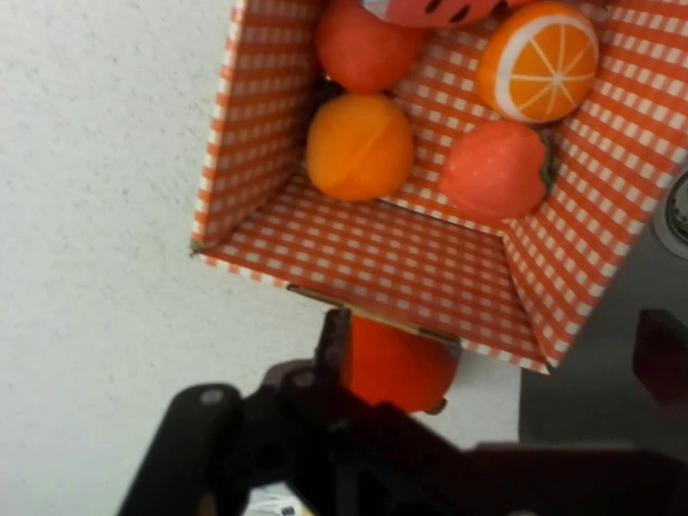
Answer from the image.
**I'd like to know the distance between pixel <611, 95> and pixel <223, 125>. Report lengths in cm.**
16.8 cm

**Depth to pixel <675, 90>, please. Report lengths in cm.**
18.6 cm

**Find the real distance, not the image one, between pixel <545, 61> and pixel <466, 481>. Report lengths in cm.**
20.7 cm

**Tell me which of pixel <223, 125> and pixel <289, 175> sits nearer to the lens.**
pixel <223, 125>

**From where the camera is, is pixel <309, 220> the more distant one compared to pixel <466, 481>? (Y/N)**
Y

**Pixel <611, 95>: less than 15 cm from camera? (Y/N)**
N

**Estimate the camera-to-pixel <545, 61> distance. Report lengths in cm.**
22.8 cm

